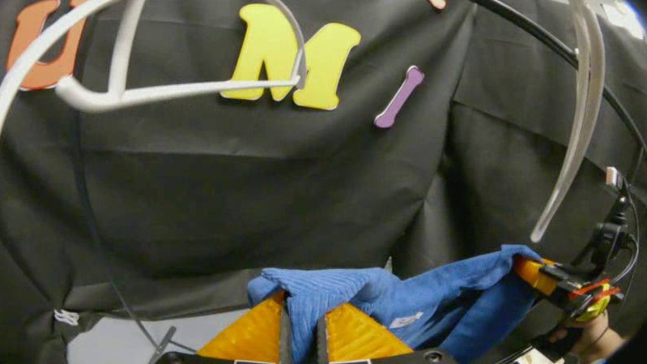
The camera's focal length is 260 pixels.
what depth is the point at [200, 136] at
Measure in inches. The point at [200, 136] sits about 21 inches away.
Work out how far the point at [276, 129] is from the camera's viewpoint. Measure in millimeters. Around 611 millimeters.
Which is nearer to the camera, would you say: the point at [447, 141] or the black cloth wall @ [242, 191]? That's the black cloth wall @ [242, 191].
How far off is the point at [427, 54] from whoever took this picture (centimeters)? About 71 centimeters.
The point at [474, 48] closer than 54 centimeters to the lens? no
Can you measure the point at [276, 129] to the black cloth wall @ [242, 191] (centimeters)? 21 centimeters or so.
